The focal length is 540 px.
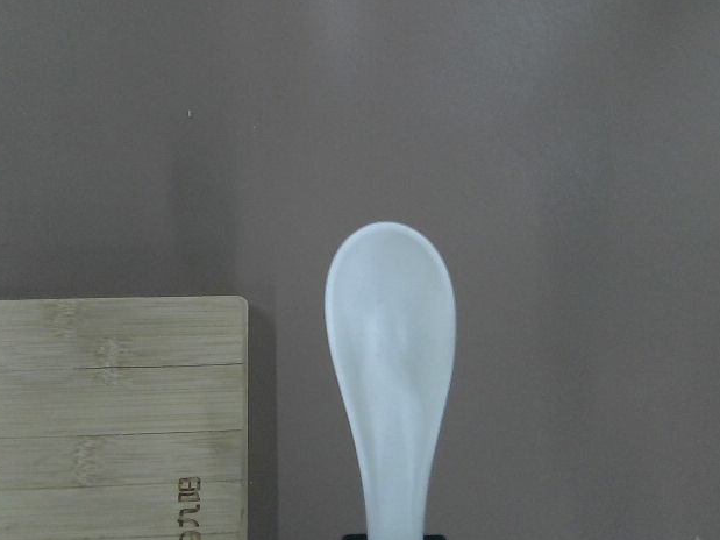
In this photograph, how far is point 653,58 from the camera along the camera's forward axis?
33.0cm

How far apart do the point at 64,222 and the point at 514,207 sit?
0.242 meters

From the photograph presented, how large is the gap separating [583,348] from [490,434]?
0.226 feet

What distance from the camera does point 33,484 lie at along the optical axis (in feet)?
0.789

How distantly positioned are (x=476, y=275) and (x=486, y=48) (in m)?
0.137

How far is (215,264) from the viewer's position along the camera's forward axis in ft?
0.932

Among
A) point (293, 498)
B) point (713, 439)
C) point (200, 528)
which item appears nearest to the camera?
point (200, 528)

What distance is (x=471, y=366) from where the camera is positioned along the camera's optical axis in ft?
0.932

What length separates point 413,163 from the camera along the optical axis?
0.304 metres

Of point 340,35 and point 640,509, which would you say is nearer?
point 640,509

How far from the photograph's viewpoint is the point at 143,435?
249 millimetres

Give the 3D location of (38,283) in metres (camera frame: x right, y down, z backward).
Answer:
(-0.164, 0.007, -0.275)

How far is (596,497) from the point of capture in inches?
10.86

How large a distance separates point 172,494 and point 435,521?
0.416 ft

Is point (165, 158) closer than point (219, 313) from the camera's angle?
No

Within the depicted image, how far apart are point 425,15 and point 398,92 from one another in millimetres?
53

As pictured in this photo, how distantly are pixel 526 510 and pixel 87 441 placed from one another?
0.704 ft

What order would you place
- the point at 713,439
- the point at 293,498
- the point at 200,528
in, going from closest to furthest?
the point at 200,528 < the point at 293,498 < the point at 713,439

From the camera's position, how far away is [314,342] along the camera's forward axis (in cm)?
28.0

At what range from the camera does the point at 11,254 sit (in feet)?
0.907

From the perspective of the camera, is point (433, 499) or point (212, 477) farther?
point (433, 499)

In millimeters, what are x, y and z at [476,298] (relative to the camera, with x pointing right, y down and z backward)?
(63, 15, -292)

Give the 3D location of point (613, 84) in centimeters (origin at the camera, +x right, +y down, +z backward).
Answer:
(15.1, -11.1, -32.4)
